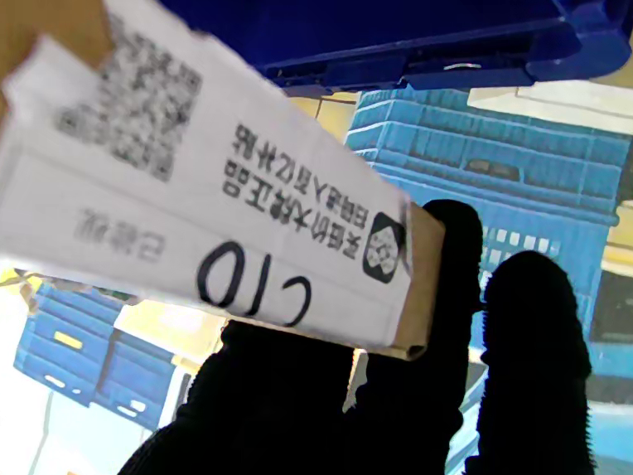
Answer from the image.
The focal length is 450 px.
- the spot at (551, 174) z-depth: 13.1 inches
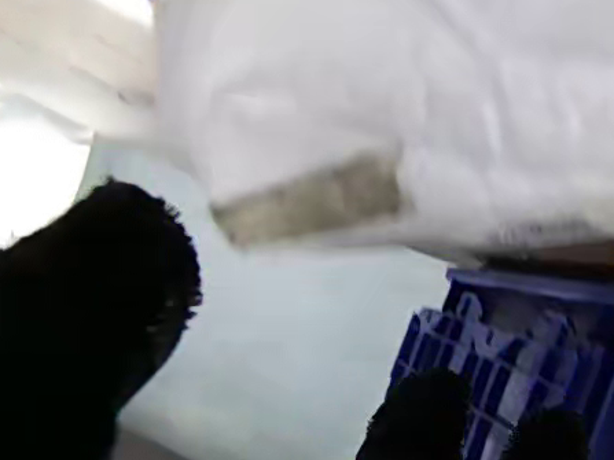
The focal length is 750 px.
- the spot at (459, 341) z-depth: 18.8 inches
